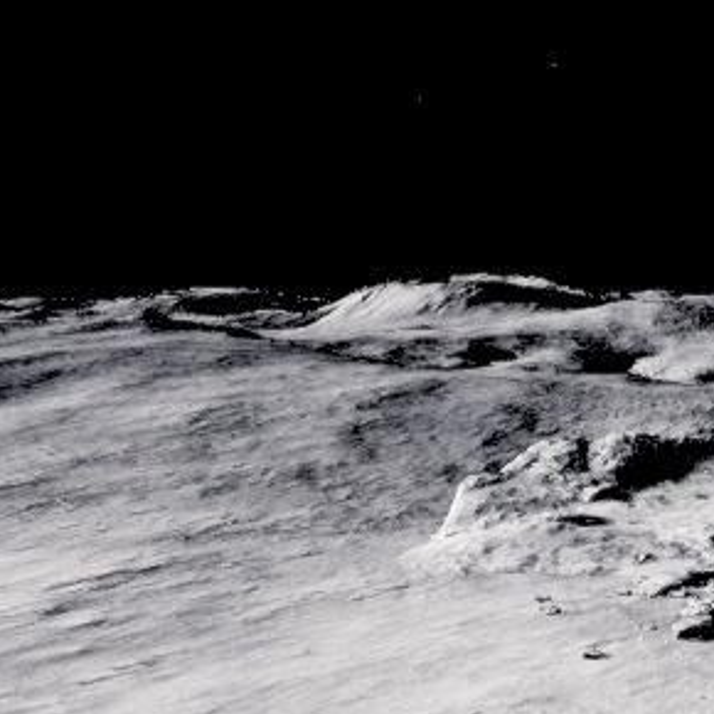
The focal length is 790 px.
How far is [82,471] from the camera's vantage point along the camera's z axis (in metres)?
68.6

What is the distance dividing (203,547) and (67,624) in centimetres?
1505

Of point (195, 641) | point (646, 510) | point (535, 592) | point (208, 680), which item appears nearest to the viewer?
point (208, 680)

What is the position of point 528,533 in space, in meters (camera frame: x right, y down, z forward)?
(7.41, 7.76, 32.62)

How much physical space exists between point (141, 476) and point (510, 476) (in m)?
32.6

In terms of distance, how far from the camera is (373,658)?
17.1 m

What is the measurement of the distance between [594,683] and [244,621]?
1312 centimetres

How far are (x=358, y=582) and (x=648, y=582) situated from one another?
10.9 metres

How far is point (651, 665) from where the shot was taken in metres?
13.5

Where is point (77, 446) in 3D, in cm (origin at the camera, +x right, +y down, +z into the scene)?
(-2712, 966, 7966)

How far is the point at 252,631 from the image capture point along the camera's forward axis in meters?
21.8

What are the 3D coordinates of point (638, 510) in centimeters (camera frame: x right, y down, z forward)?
(1443, 804, 3834)

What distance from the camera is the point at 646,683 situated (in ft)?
40.9

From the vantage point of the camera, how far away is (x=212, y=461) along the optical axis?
227 feet

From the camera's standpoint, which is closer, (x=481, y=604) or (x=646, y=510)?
(x=481, y=604)

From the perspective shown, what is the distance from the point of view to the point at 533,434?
245 feet

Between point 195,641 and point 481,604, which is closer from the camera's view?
point 195,641

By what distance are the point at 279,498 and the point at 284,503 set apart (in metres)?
1.68

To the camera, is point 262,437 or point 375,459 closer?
point 375,459

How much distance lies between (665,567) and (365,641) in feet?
46.5

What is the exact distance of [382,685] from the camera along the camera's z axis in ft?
48.0

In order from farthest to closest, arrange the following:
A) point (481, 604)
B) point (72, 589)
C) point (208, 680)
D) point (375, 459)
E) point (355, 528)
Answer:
point (375, 459), point (355, 528), point (72, 589), point (481, 604), point (208, 680)

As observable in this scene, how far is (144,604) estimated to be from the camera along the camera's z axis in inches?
1080
